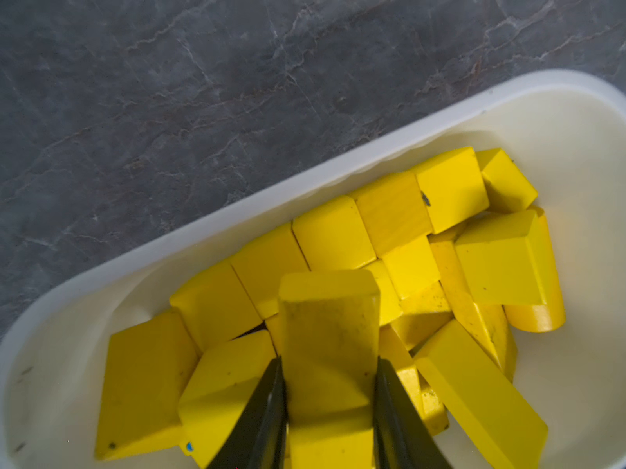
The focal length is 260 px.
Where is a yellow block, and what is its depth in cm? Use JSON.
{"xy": [501, 424], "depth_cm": 12.2}
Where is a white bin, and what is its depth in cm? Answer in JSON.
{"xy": [600, 372], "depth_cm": 13.1}
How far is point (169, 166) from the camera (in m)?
0.135
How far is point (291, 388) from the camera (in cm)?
7.9
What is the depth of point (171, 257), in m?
0.081
